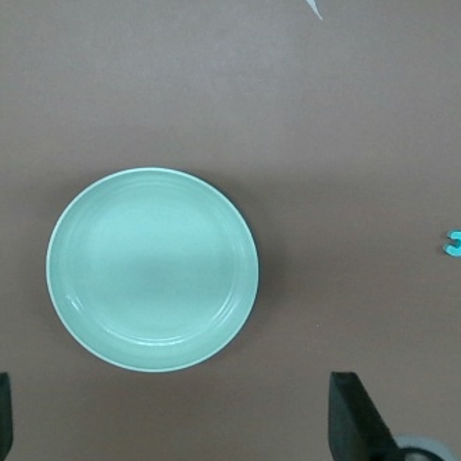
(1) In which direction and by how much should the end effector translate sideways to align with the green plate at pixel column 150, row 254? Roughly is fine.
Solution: left by 4 centimetres
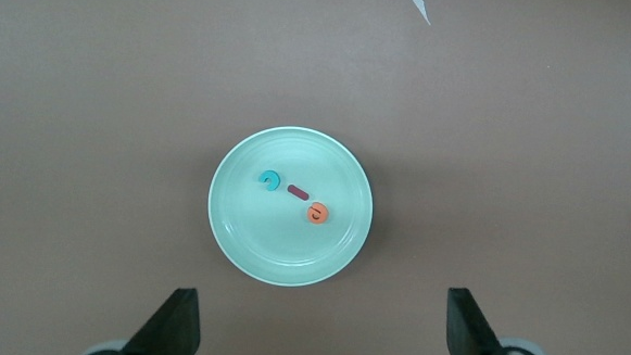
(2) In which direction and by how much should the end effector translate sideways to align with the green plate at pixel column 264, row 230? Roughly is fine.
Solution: left by 10 centimetres
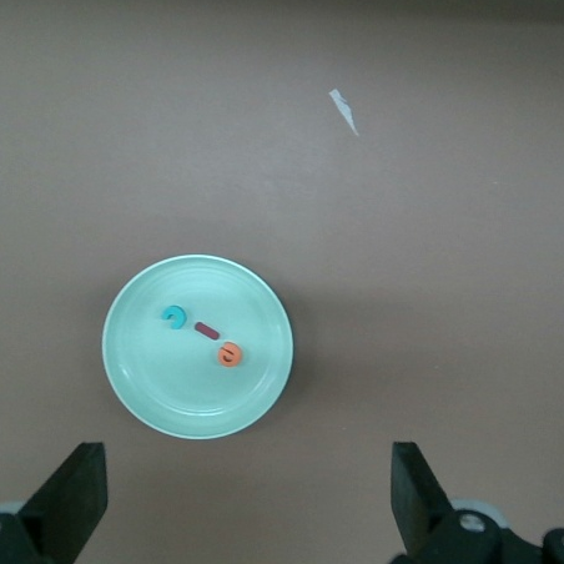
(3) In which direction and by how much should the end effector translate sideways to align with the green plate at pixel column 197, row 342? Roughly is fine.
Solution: left by 8 centimetres
